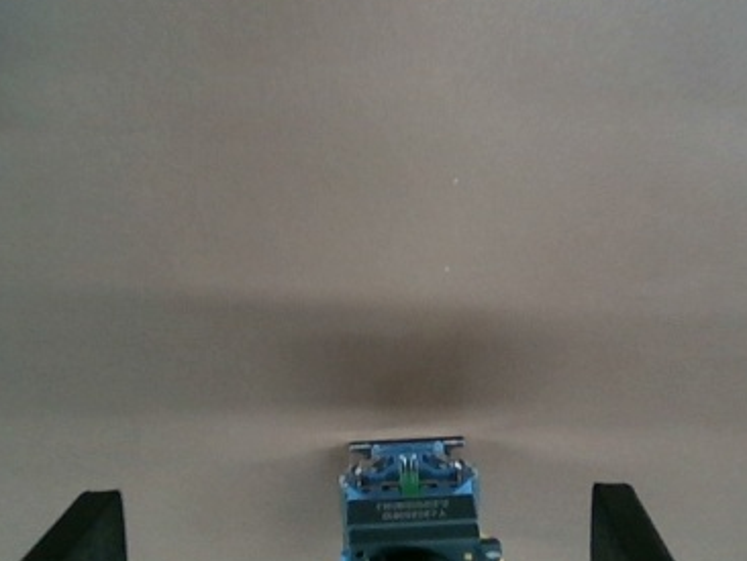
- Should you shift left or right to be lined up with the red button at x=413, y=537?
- Right
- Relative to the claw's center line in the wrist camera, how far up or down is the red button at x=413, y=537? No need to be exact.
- Down 2 cm
